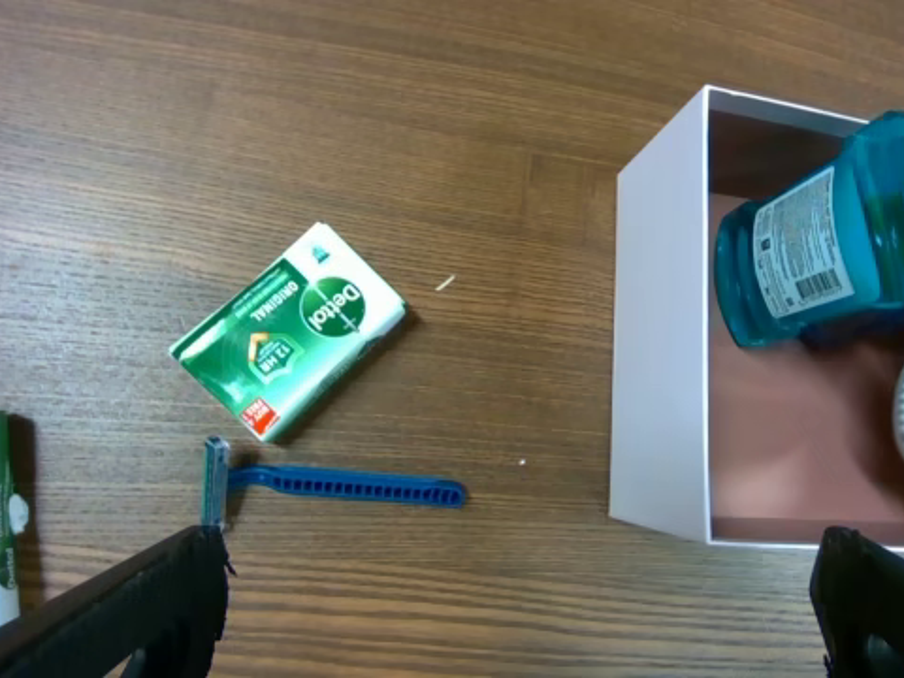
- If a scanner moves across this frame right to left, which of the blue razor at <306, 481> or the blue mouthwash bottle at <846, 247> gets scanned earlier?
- the blue mouthwash bottle
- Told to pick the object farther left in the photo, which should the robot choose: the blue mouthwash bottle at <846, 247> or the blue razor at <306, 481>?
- the blue razor
